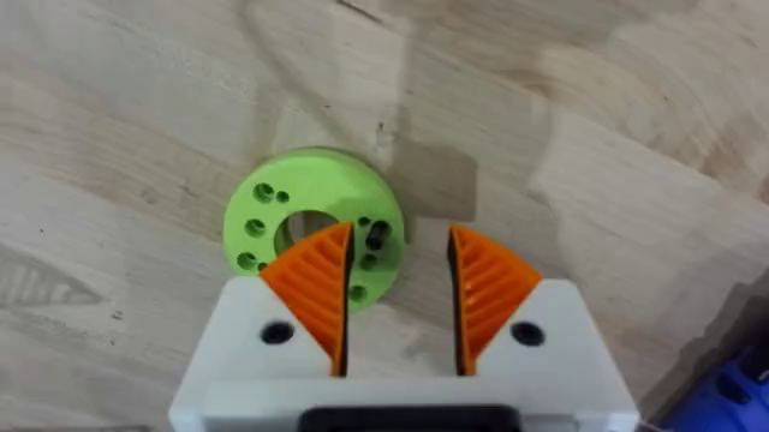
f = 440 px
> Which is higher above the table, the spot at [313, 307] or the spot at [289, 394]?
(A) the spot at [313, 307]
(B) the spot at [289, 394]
(B) the spot at [289, 394]
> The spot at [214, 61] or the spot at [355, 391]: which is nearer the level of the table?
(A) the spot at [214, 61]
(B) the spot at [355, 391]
(A) the spot at [214, 61]
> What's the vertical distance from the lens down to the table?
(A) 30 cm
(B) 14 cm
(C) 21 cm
(C) 21 cm
